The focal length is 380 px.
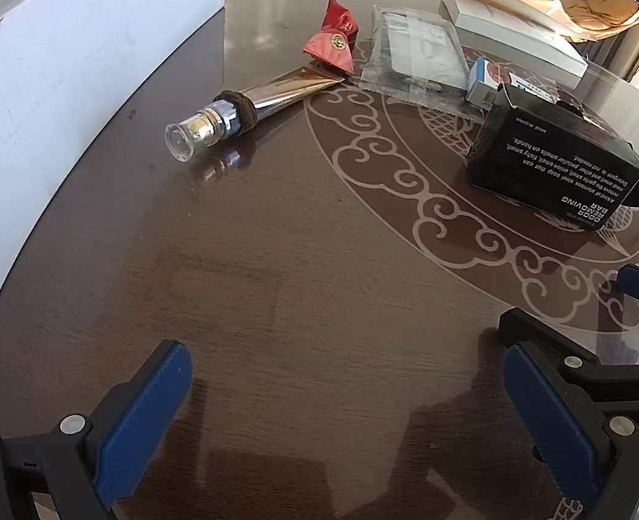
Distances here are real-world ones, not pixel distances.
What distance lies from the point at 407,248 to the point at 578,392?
111 millimetres

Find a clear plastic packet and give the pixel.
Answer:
(415, 51)

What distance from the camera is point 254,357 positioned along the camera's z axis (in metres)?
0.138

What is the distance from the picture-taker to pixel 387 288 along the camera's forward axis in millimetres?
163

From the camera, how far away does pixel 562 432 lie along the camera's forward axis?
68 mm

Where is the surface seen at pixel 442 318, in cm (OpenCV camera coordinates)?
(5.4, 2.6, 15.8)

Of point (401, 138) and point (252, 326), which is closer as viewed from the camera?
point (252, 326)

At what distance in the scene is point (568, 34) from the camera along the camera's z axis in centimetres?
40.6

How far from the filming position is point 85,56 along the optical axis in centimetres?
15.0

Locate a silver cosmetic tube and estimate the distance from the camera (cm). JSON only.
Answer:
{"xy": [256, 109], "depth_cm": 19.7}

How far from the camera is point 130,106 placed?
0.210 metres

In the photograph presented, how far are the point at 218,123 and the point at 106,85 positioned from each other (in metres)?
0.083

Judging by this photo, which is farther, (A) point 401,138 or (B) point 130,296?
(A) point 401,138

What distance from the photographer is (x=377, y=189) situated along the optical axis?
0.641 ft

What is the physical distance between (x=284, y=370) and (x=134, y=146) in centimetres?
15.0

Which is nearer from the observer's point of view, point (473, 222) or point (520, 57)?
point (473, 222)

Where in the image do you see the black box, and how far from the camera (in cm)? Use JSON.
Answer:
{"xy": [552, 161], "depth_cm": 17.9}

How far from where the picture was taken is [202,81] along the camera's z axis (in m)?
0.233

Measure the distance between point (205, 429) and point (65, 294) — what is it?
84 millimetres

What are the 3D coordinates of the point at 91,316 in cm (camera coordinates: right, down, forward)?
(-9.5, 2.4, 13.5)

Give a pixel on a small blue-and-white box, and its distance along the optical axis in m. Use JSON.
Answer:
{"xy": [486, 81], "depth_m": 0.234}

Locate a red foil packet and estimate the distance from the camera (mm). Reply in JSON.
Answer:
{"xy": [332, 38], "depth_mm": 246}
